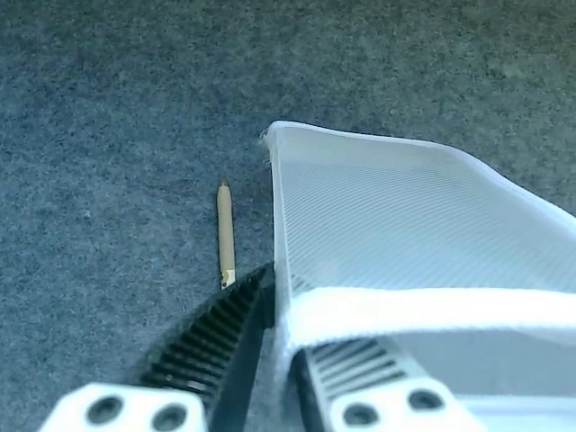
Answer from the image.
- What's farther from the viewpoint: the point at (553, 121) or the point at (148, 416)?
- the point at (553, 121)
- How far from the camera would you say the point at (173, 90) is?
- roughly 329 mm
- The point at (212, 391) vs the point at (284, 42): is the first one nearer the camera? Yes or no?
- yes
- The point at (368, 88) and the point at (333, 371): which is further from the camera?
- the point at (368, 88)
